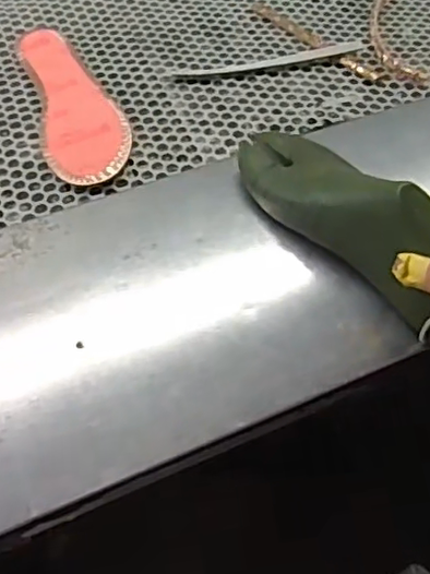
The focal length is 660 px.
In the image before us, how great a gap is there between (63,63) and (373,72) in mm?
351

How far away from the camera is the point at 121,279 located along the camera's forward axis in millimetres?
537

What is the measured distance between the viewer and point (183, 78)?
0.720 metres

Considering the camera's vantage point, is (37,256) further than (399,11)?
No

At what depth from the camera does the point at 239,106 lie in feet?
2.274

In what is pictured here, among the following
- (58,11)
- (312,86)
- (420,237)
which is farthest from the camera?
(58,11)

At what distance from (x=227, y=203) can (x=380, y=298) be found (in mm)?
161

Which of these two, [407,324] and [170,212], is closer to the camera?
[407,324]

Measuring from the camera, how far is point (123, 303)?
0.525m

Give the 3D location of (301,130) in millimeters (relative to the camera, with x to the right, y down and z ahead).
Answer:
(90, -163, 670)

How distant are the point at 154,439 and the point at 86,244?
17.9 centimetres

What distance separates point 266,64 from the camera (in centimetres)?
73.6

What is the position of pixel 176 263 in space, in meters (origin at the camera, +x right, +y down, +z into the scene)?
(-0.032, -0.021, 0.547)

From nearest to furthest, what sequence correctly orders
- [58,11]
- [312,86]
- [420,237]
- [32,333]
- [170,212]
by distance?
[420,237] < [32,333] < [170,212] < [312,86] < [58,11]

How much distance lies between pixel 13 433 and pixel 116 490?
0.266 feet

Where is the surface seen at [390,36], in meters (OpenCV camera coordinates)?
(0.210, -0.301, 0.762)

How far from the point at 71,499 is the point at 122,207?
0.808ft

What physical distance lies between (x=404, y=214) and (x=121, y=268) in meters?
0.227

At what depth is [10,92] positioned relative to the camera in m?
0.716

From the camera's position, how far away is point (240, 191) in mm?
595

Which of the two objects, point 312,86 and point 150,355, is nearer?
point 150,355

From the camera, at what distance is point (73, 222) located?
22.58 inches

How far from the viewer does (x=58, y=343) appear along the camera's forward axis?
510 millimetres
